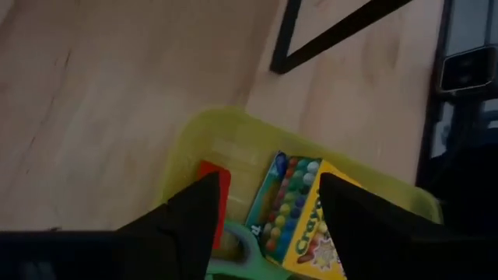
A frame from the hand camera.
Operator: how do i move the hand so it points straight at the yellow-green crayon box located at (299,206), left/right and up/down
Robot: Right: 0.8 inches, down: 1.5 inches.
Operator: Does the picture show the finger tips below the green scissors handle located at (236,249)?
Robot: No.
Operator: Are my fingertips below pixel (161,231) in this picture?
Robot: No.
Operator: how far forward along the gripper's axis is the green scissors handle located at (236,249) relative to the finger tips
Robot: About 1.5 inches.
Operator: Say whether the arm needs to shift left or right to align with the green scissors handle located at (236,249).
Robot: Left.
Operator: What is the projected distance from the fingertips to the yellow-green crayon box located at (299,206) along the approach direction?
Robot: About 1.7 inches.
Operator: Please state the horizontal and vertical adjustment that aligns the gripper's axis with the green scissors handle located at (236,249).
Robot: Left: 0.8 inches, down: 2.7 inches.
